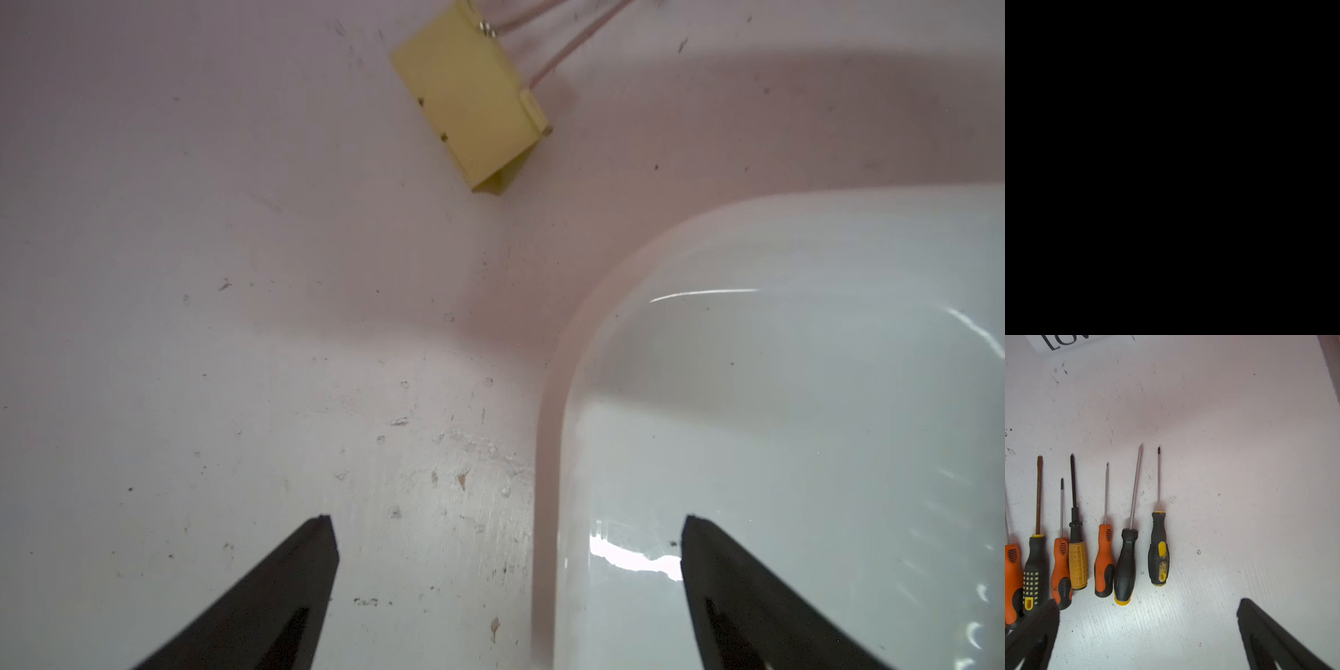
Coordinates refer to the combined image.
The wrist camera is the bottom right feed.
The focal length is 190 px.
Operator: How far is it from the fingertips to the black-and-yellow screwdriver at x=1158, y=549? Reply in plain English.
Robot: 12.7 cm from the fingertips.
